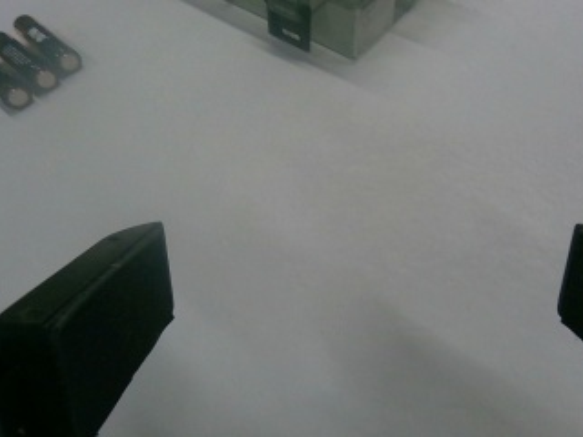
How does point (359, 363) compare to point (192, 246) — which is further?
point (192, 246)

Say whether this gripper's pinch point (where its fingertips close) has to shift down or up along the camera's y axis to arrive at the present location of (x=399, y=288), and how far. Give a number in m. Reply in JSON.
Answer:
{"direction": "down", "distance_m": 0.021}

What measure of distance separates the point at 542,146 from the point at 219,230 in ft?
0.496

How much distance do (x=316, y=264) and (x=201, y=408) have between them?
0.066m

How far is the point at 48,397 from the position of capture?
0.060 m

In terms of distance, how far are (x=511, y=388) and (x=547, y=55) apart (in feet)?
0.566

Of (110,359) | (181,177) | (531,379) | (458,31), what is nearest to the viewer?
(110,359)

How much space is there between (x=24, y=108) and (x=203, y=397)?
185mm

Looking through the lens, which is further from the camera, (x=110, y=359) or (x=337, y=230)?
(x=337, y=230)

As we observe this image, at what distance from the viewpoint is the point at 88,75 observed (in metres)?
0.232

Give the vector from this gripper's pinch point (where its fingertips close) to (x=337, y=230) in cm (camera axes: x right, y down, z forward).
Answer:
(0.1, -0.1, 5.5)

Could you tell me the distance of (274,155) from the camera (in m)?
0.188

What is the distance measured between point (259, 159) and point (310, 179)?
0.027m

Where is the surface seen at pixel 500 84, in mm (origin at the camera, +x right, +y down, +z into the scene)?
(107, -69, 193)

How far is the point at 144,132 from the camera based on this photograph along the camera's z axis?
0.675ft

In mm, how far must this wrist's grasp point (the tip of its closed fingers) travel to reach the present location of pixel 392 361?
55

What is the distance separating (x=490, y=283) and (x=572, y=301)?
0.064 meters

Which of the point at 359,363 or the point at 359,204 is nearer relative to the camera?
the point at 359,363

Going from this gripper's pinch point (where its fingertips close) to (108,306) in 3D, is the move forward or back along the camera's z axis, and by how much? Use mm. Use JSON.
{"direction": "back", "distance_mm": 41}

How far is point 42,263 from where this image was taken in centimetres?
17.7

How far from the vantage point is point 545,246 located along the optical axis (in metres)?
0.151

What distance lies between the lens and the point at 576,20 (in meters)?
0.208

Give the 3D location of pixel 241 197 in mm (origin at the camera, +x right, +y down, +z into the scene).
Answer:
(-22, -9, 179)

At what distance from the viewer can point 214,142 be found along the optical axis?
0.197 metres

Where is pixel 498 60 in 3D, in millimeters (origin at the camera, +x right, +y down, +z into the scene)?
(110, -84, 201)

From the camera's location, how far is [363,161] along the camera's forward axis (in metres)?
0.181

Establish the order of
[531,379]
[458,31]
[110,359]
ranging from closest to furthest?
[110,359] < [531,379] < [458,31]
